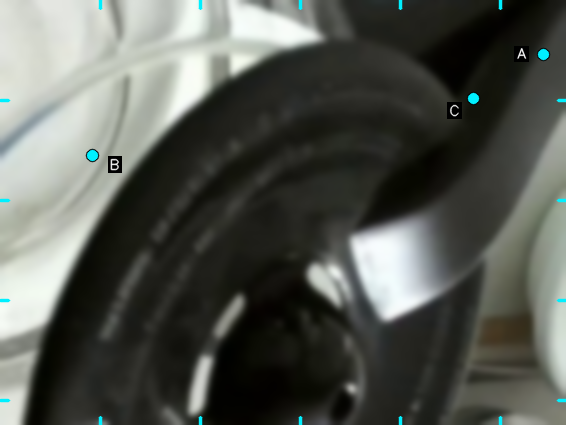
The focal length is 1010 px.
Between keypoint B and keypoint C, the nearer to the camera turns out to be keypoint C.
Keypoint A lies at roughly 0.187 meters from the camera.
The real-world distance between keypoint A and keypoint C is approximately 0.018 meters.
